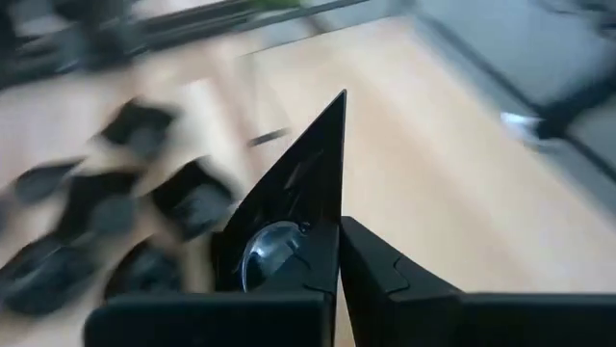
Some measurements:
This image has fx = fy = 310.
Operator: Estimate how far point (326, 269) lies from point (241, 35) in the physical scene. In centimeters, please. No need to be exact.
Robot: 63 cm
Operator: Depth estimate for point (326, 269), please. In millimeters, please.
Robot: 67 mm
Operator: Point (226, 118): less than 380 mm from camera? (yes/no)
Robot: No
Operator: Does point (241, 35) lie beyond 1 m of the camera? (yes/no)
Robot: No
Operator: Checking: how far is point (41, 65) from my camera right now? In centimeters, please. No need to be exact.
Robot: 50 cm
